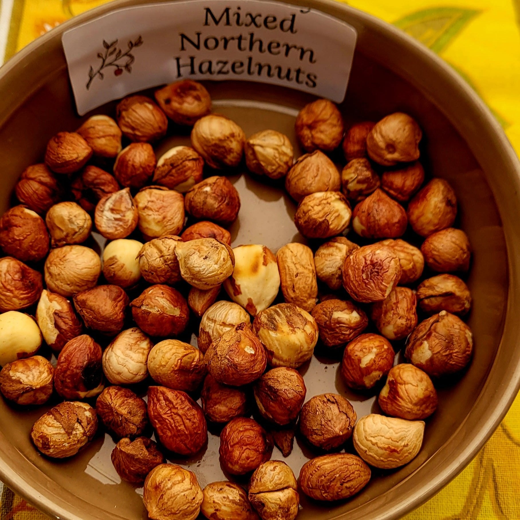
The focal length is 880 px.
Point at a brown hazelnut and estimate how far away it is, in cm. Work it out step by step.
Location: (440, 345)
Edge pixels: (407, 359), (470, 332)
Apparent span = √((470 - 407)² + (359 - 332)²) = 69 px
Physical span ≈ 1.7 cm
Depth = focal length × physical span / apparent span = 880 × 1.7 / 69 = 21.7 cm
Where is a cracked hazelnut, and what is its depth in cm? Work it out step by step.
Location: (64, 429)
Edge pixels: (35, 445), (95, 412)
Apparent span = √((95 - 35)² + (445 - 412)²) = 68 px
Physical span ≈ 1.6 cm
Depth = focal length × physical span / apparent span = 880 × 1.6 / 68 = 20.7 cm
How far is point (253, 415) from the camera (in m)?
0.213
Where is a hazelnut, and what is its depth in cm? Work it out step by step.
Location: (253, 278)
Edge pixels: (252, 315), (254, 244)
Apparent span = √((254 - 252)² + (315 - 244)²) = 71 px
Physical span ≈ 1.8 cm
Depth = focal length × physical span / apparent span = 880 × 1.8 / 71 = 22.3 cm
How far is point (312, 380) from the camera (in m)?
0.219
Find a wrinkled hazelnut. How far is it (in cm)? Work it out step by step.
Location: (177, 421)
Edge pixels: (153, 386), (198, 451)
Apparent span = √((198 - 153)² + (451 - 386)²) = 79 px
Physical span ≈ 1.8 cm
Depth = focal length × physical span / apparent span = 880 × 1.8 / 79 = 20.1 cm
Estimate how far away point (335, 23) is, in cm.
22.5
